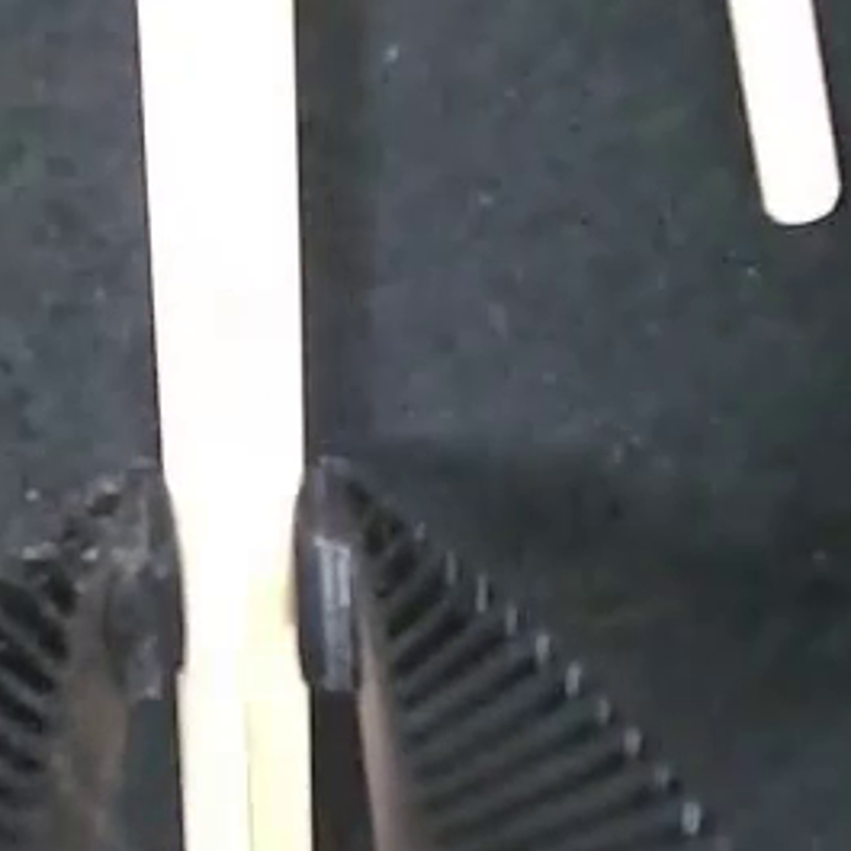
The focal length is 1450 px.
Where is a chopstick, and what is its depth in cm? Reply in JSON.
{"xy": [216, 52], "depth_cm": 12.1}
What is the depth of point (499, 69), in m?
0.123
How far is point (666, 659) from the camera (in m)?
0.141
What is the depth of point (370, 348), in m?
0.130
